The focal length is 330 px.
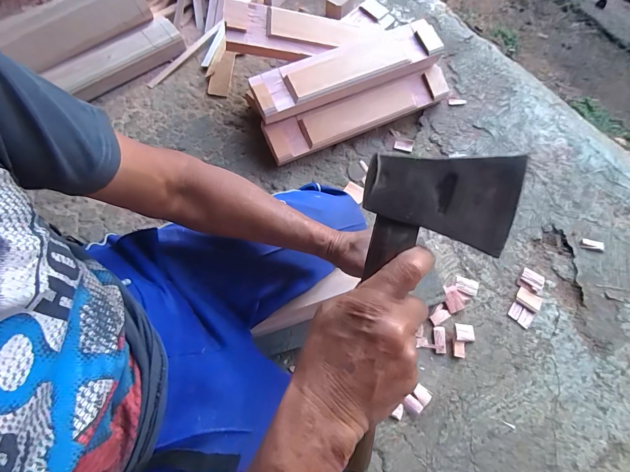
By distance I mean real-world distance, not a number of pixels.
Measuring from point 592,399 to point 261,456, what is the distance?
2.551 feet

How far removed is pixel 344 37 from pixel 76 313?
2.853 ft

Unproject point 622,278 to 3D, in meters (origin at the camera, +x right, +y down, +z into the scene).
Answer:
(0.708, 0.099, 0.768)

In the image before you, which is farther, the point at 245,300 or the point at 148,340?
the point at 245,300

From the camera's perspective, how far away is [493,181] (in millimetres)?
251

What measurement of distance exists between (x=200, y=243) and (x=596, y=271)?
0.874 meters

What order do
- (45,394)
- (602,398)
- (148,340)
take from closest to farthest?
(45,394) < (148,340) < (602,398)

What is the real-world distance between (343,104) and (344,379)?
0.751 meters

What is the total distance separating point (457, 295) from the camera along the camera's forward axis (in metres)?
0.743

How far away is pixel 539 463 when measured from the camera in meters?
0.638

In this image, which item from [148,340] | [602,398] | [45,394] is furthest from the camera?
[602,398]

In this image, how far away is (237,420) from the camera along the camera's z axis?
1.460 ft

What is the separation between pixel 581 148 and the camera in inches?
35.33

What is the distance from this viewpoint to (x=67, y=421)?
0.262m

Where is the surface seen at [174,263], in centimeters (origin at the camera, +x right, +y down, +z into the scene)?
(-19.1, 3.7, 45.3)

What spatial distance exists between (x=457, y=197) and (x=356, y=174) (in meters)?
0.623

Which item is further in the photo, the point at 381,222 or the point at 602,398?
the point at 602,398

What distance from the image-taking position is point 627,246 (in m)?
0.795

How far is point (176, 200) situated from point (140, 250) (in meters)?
0.112

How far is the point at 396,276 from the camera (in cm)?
24.1

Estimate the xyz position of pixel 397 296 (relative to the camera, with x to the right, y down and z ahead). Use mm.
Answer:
(60, 44, 242)

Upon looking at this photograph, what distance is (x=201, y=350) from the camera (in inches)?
17.00
